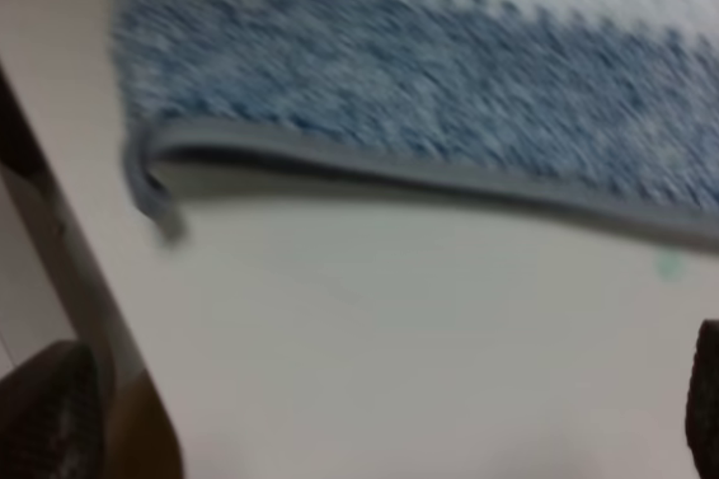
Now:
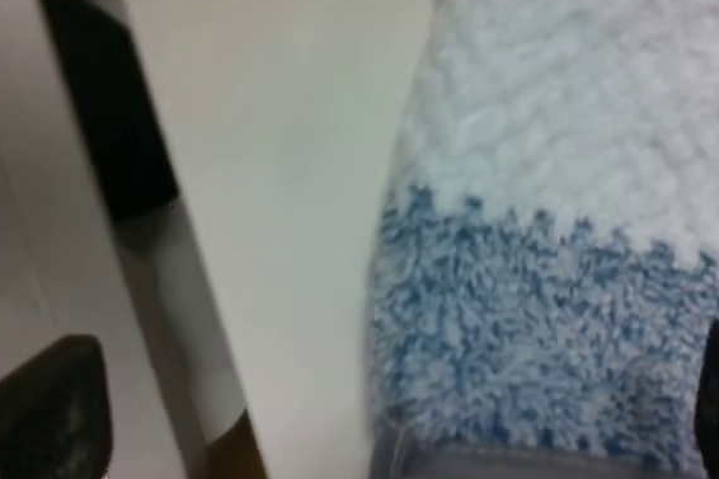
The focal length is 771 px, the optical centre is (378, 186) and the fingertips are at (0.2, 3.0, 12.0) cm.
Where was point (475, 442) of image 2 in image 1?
[184, 112]
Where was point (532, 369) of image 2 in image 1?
[232, 69]
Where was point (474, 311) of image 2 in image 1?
[181, 30]
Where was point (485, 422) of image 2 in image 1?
[192, 100]
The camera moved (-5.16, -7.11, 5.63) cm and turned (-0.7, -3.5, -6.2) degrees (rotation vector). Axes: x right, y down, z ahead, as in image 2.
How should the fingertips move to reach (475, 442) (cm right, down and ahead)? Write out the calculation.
Same point in image 1: (184, 112)
Lens distortion: small
Without the rotation = (184, 112) rotated by (0.7, 3.5, 6.2) degrees = (243, 86)
Shift in y = 86 - 442 = -356 px
Pixels from centre = 86 - 186 = -100 px
Depth = (focal length * move down - pixels from centre * move ahead) / shift = (771 * (-7.11) - (-100) * 5.63) / (-356) = (-5481.81 - (-563)) / (-356) = -4918.81 / (-356) = 13.8 cm
Right of the camera = (x - centre x) * depth / focal length = (475 - 378) * 13.8 / 771 = 1.7 cm
Down from the camera = (y - centre y) * depth / focal length = (442 - 186) * 13.8 / 771 = 4.6 cm
Offset = (right, down, depth) - fingertips = (1.7, 4.6, 13.8) - (0.2, 3.0, 12.0) = (1.5, 1.6, 1.8) cm
Between the fingers? no
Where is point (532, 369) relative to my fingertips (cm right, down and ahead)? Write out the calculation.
Same point in image 1: (232, 69)
Lens distortion: small
Without the rotation = (232, 69) rotated by (0.7, 3.5, 6.2) degrees = (294, 48)
Shift in y = 48 - 369 = -321 px
Pixels from centre = 48 - 186 = -138 px
Depth = (focal length * move down - pixels from centre * move ahead) / shift = (771 * (-7.11) - (-138) * 5.63) / (-321) = (-5481.81 - (-776.94)) / (-321) = -4704.87 / (-321) = 14.7 cm
Right of the camera = (x - centre x) * depth / focal length = (532 - 378) * 14.7 / 771 = 2.9 cm
Down from the camera = (y - centre y) * depth / focal length = (369 - 186) * 14.7 / 771 = 3.5 cm
Offset = (right, down, depth) - fingertips = (2.9, 3.5, 14.7) - (0.2, 3.0, 12.0) = (2.7, 0.5, 2.7) cm
Between the fingers? no
